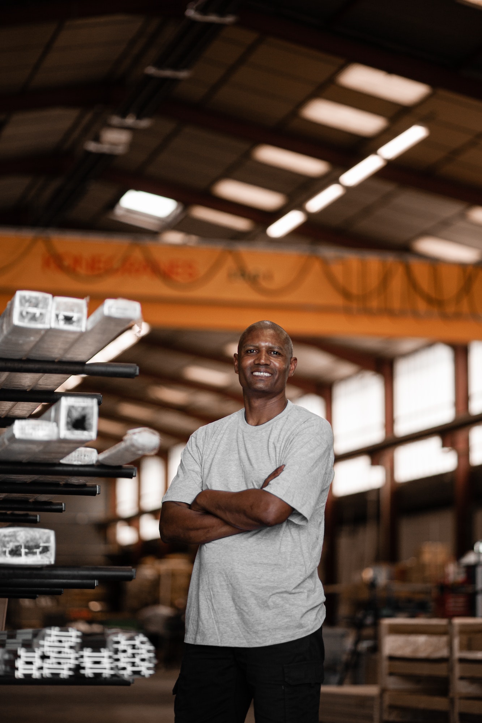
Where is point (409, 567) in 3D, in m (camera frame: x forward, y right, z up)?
(16.94, 3.18, -3.87)

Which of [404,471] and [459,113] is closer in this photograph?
[459,113]

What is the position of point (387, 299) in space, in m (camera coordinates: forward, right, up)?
(12.75, 2.08, 0.88)

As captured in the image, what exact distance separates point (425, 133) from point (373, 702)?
7809 millimetres

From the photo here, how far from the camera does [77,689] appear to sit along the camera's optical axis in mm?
11750

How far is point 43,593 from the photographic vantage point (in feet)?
9.48

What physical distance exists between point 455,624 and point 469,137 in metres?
8.52

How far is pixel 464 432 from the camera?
56.8ft

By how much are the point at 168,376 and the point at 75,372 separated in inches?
917

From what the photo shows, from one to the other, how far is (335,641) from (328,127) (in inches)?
304

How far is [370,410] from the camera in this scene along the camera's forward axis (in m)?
21.9

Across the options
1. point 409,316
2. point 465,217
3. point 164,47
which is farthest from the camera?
point 465,217

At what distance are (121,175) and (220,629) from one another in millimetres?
14953

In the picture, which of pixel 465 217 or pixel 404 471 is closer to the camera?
pixel 465 217

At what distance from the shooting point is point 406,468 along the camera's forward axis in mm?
19891

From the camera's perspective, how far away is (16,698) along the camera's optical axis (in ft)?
33.1

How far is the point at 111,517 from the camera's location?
34.5m

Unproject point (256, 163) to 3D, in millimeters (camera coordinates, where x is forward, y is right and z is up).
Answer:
(15227, 257, 3354)

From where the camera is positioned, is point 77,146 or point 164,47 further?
point 77,146

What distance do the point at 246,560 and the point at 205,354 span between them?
20.6 m

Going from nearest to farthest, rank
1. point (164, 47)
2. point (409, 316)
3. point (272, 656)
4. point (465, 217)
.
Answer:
point (272, 656) → point (164, 47) → point (409, 316) → point (465, 217)

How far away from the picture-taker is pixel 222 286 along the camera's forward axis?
481 inches

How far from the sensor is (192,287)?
12.1m
